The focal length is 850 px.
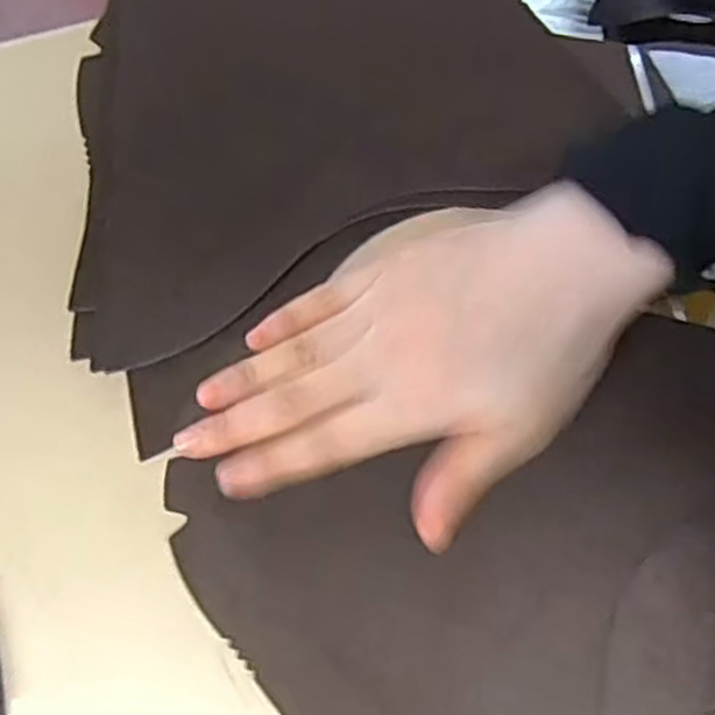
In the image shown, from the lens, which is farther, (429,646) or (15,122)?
(15,122)

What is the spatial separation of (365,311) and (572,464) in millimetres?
96

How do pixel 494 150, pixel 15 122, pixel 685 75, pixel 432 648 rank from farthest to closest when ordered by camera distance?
pixel 685 75
pixel 15 122
pixel 494 150
pixel 432 648

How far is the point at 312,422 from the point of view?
31.9cm

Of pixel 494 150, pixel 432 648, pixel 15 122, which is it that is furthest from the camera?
pixel 15 122

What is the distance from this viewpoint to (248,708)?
1.029 ft

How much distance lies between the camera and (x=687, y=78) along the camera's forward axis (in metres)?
0.821

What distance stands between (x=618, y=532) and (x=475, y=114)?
0.580 ft

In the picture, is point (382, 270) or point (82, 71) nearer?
point (382, 270)

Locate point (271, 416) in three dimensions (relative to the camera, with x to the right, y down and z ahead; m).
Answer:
(-0.032, 0.022, 0.322)

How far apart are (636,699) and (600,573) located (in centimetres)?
4.2

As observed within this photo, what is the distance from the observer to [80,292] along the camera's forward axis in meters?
0.356

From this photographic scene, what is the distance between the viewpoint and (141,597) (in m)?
0.325

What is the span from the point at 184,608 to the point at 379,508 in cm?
8.2

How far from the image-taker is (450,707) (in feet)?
0.990

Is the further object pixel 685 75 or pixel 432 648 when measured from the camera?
pixel 685 75

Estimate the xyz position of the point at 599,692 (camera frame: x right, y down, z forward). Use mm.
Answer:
(84, 116, 302)

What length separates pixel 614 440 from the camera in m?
0.317

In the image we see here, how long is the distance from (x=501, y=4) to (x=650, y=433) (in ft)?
0.635

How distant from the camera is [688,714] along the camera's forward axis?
11.74 inches

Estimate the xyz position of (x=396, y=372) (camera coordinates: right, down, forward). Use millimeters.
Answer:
(14, 5, 315)

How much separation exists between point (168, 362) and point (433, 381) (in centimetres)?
11.0

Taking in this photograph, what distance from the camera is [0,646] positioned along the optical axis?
32.3 cm
